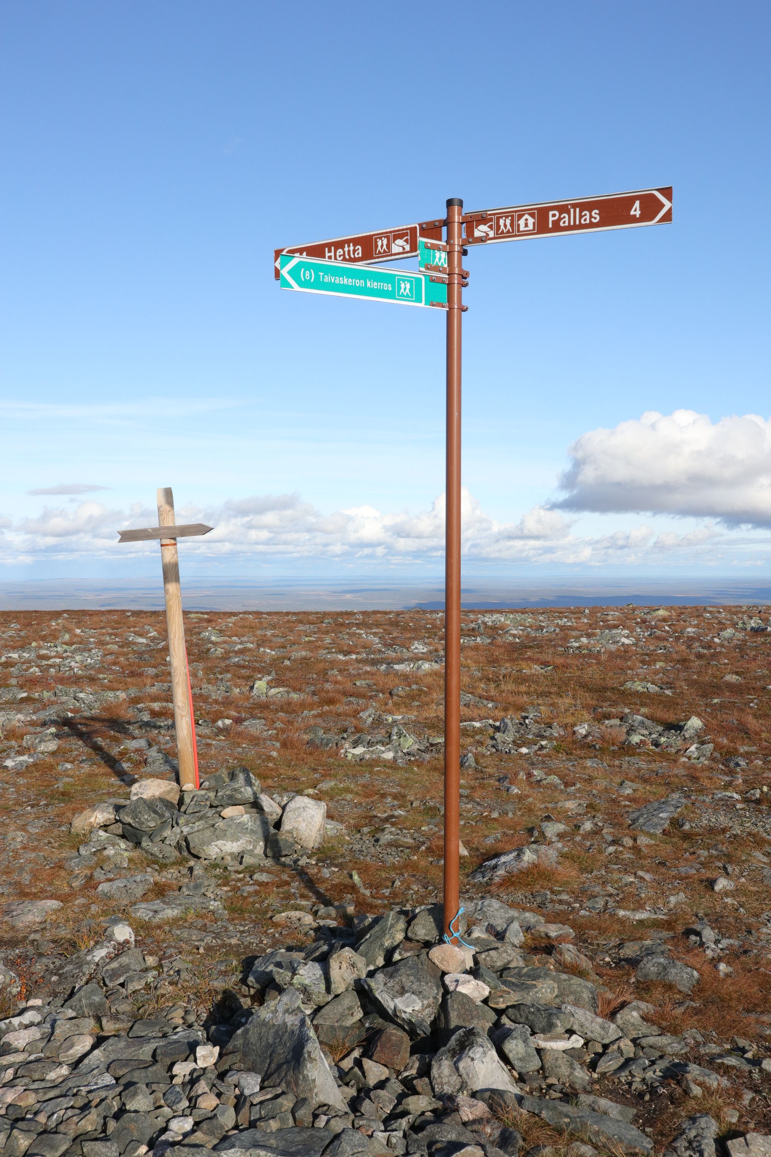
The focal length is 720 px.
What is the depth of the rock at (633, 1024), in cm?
615.2
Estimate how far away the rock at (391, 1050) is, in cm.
546.9
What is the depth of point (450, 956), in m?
6.262
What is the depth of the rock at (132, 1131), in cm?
460.9
